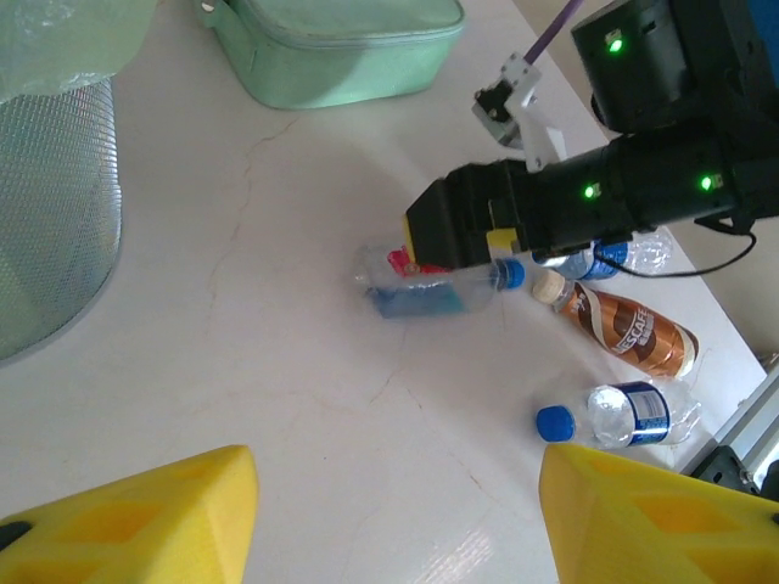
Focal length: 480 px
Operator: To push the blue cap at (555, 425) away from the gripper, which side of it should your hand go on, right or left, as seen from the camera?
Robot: left
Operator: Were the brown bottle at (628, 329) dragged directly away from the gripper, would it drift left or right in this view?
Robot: right
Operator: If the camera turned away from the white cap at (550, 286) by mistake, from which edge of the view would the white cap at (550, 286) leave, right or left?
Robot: right
